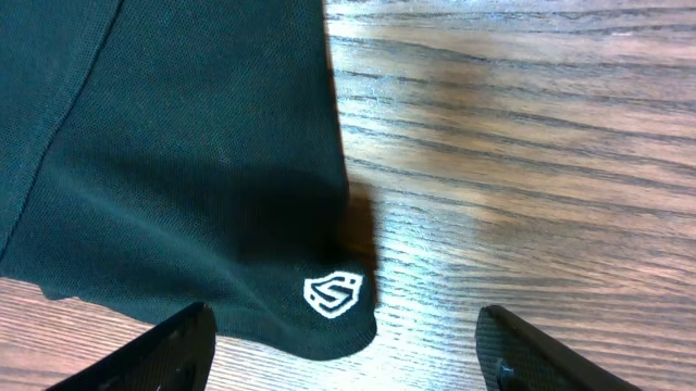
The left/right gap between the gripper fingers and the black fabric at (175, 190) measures 6.1 cm left.
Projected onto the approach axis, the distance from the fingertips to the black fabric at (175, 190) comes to 4.4 cm.
